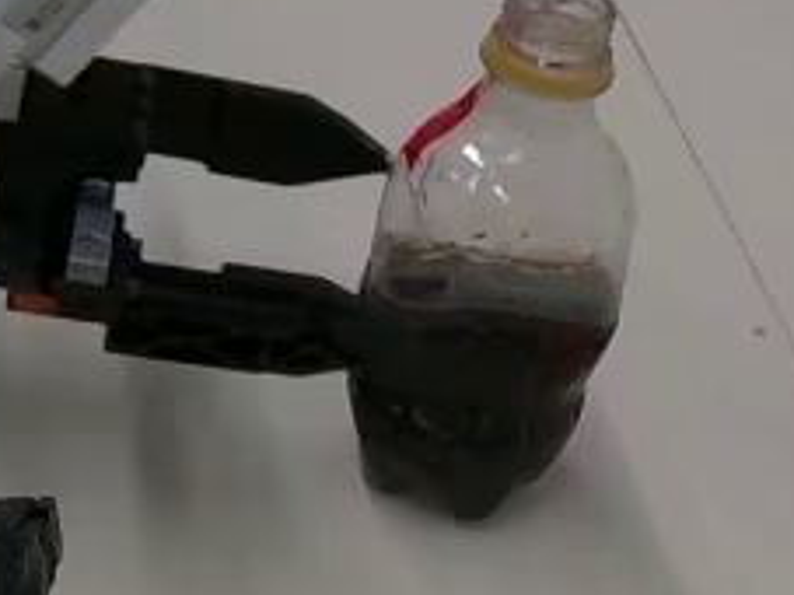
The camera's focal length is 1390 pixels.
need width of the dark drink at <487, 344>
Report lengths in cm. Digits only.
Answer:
6
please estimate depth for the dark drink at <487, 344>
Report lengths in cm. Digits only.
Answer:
35
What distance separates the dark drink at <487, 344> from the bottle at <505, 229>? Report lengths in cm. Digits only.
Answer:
3
